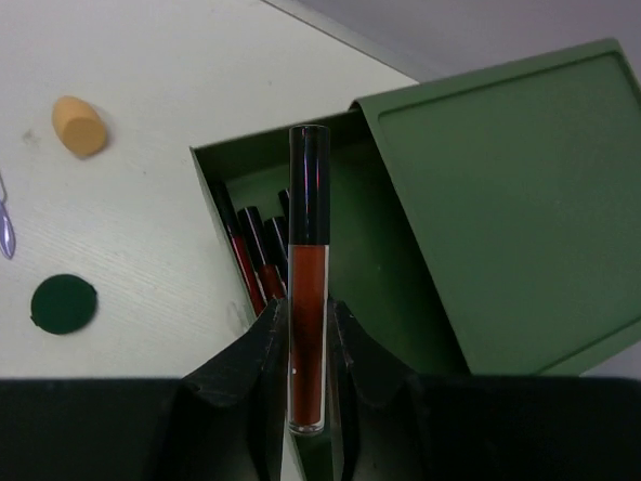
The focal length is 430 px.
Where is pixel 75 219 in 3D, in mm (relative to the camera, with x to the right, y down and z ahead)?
(-227, -20, 385)

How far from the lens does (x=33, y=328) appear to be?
35.8 centimetres

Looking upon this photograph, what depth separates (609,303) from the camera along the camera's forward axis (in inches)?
9.92

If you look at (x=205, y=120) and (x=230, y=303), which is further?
(x=205, y=120)

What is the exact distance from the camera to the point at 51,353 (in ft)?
1.18

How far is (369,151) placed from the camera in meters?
0.30

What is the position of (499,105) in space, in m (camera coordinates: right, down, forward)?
(0.109, -0.082, 0.262)

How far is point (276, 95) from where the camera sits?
18.32 inches

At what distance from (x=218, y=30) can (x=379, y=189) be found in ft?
0.98

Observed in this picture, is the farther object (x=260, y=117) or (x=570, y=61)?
(x=260, y=117)

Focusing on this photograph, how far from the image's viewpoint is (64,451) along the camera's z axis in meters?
0.03

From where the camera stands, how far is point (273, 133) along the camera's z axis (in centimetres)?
23.8

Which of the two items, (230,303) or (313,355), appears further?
(230,303)

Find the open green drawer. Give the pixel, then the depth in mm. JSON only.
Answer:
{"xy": [387, 258], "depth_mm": 290}

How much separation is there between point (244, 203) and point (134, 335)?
7.51 inches

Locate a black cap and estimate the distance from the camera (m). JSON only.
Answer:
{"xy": [310, 187], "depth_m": 0.129}

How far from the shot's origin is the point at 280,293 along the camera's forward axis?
25.8 centimetres

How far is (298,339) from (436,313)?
17.4 centimetres

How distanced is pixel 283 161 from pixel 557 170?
17.1 centimetres
